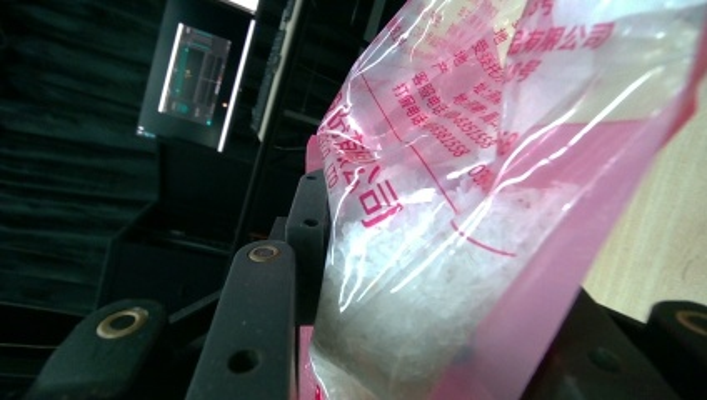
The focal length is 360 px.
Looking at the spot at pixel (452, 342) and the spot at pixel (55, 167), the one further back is the spot at pixel (55, 167).
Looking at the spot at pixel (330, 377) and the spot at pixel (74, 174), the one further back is the spot at pixel (74, 174).
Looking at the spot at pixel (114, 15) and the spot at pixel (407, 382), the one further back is the spot at pixel (114, 15).
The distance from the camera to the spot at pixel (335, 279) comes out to 7.9 cm.
